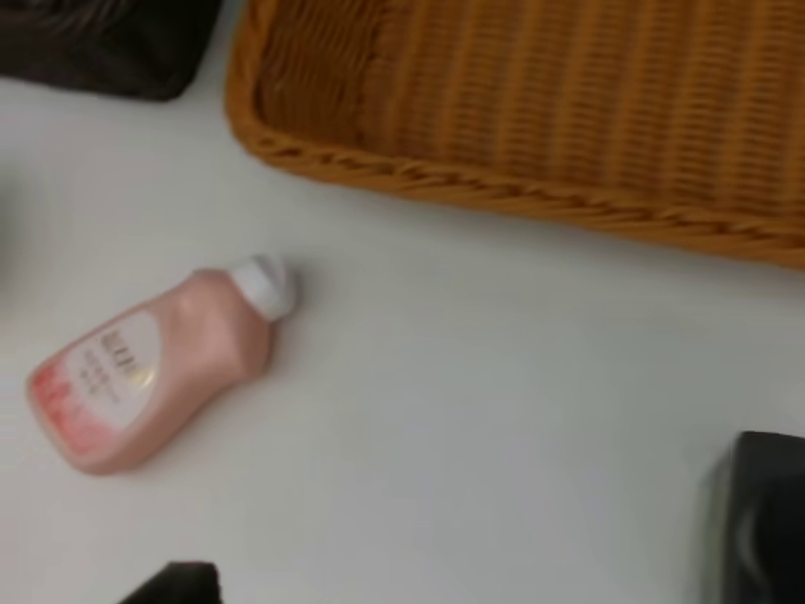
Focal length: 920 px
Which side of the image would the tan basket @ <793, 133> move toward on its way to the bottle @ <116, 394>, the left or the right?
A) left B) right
A
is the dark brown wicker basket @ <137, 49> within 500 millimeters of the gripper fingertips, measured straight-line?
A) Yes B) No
A
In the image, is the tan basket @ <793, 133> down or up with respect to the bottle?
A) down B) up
B
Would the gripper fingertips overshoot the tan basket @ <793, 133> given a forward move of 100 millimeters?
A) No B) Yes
A
